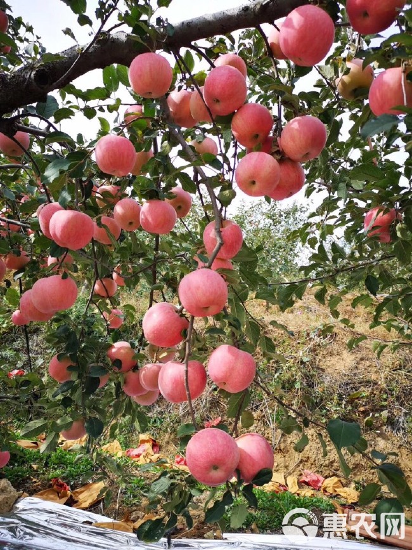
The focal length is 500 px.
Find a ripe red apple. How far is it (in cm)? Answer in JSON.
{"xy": [307, 35], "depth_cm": 67.3}
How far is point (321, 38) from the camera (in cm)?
68.0
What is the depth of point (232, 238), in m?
0.712
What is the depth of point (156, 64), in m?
0.784
